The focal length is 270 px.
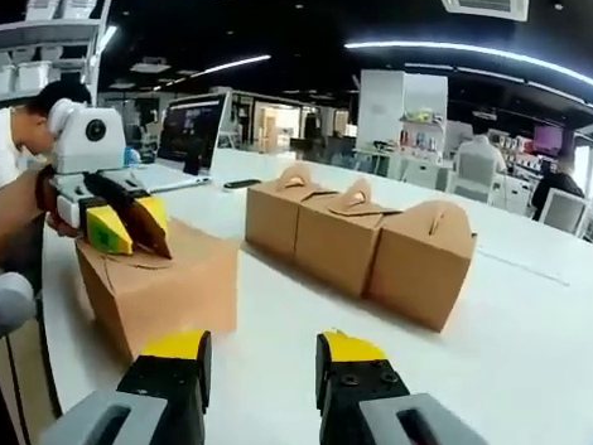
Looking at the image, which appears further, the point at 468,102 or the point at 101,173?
the point at 468,102

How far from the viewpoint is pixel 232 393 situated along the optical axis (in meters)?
0.153

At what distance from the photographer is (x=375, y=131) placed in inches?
178.72

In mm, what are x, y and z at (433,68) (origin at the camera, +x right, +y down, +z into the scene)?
(2545, -2660, 3726)

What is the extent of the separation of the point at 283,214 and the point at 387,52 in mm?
4609

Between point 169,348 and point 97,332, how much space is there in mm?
159

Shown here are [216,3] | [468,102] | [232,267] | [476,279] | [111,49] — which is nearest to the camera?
[232,267]

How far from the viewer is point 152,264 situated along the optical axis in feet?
0.486

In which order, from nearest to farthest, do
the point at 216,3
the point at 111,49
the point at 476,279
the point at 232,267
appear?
the point at 232,267 → the point at 476,279 → the point at 216,3 → the point at 111,49

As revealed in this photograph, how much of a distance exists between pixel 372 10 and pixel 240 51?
2.649 m

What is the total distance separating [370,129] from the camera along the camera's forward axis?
4606 mm

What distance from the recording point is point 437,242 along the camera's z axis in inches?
8.74

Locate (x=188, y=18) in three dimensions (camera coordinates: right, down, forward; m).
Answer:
(-1.448, -2.939, 2.754)

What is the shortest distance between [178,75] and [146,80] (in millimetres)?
694

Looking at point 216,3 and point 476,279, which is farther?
point 216,3

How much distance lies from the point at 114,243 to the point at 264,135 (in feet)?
17.431

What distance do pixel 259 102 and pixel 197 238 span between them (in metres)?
5.357

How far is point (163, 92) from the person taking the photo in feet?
15.418

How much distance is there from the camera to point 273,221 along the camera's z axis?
341 millimetres

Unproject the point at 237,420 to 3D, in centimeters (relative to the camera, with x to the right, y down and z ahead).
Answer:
(-3.2, 12.7, 13.3)

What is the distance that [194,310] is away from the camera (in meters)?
0.163

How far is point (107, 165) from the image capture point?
212 millimetres

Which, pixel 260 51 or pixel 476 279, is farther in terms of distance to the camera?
pixel 260 51
